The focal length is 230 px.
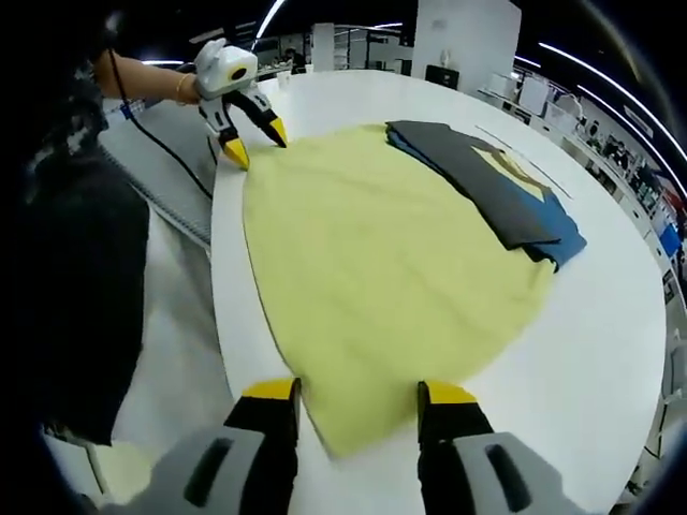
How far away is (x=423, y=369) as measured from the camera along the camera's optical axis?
123 millimetres

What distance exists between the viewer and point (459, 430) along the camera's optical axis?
6.1 cm

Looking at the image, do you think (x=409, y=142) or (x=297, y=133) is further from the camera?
(x=297, y=133)

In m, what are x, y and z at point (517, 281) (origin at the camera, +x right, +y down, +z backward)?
(0.138, 0.005, -0.157)

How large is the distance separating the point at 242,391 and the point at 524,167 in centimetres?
51.5

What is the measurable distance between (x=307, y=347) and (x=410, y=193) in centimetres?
17.4

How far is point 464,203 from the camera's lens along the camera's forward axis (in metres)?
0.210

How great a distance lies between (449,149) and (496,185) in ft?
0.318

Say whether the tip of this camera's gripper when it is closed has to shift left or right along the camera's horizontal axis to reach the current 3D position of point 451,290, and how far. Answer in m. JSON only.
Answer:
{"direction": "right", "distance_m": 0.058}

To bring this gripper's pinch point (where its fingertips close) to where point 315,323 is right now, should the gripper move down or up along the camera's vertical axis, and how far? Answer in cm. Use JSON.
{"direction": "up", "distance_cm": 2.6}

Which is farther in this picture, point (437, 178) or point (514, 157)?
point (514, 157)

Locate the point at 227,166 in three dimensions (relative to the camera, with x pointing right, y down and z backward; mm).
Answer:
(-187, -161, -266)

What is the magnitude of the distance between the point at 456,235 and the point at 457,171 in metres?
0.122

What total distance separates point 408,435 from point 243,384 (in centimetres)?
10.2

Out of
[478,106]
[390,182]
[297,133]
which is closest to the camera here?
[390,182]

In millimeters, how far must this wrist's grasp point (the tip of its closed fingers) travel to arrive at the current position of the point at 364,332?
23

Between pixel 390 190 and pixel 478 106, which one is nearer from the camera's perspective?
pixel 390 190

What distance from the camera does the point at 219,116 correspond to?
0.204m

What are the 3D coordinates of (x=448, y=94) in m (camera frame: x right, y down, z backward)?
(0.400, -0.779, -0.678)

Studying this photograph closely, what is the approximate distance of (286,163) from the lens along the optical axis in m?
0.252

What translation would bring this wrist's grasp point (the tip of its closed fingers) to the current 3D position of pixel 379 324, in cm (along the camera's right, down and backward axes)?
(0.4, -2.5, -1.2)

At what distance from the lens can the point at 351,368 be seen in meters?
0.123

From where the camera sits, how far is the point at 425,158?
26.1 cm

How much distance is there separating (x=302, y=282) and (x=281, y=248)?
39 millimetres

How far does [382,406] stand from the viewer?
0.111m

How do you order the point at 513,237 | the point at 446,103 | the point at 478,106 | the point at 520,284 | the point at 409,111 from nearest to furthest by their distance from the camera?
1. the point at 520,284
2. the point at 513,237
3. the point at 409,111
4. the point at 446,103
5. the point at 478,106

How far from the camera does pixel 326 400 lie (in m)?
0.113
